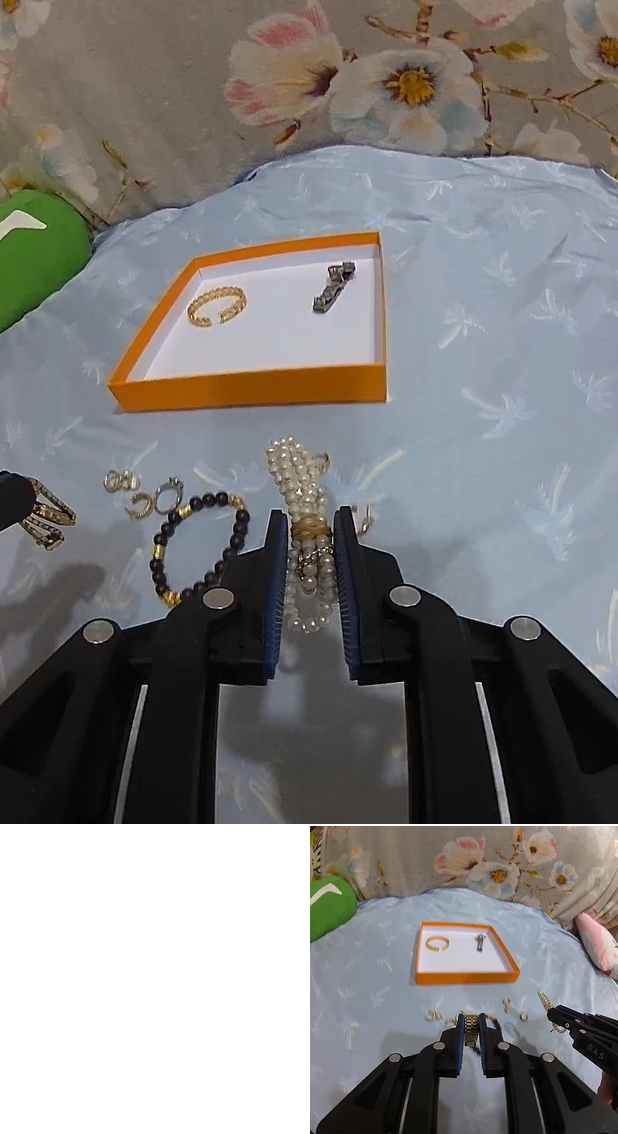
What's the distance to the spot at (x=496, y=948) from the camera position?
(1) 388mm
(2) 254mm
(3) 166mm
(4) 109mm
(1)
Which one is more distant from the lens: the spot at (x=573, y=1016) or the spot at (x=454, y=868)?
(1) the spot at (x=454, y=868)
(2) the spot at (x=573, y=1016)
(1)
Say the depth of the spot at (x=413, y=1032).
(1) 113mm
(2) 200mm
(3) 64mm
(2)
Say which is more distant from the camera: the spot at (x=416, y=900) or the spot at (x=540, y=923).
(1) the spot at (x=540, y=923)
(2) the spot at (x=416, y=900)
(1)
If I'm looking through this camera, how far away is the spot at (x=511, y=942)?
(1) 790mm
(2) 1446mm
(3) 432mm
(3)
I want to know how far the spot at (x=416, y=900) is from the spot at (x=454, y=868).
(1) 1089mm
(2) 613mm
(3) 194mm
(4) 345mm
(3)
